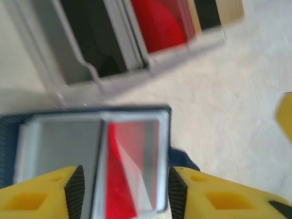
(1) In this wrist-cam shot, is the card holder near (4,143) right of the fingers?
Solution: nope
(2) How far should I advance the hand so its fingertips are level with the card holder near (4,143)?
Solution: 49 millimetres
